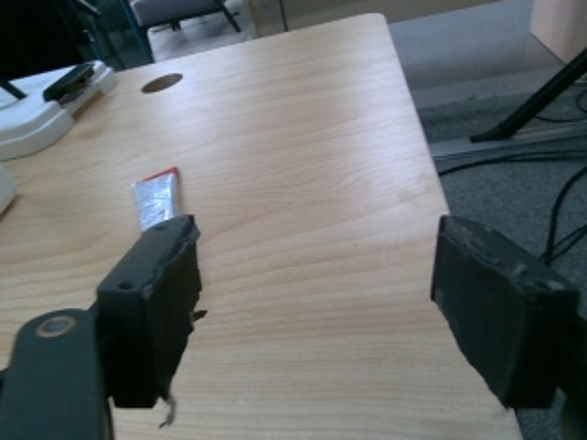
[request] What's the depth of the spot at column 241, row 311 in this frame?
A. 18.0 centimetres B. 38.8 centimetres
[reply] A
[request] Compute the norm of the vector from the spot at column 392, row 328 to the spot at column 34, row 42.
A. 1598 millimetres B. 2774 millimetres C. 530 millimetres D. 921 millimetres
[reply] A
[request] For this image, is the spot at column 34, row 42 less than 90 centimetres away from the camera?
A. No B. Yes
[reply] A
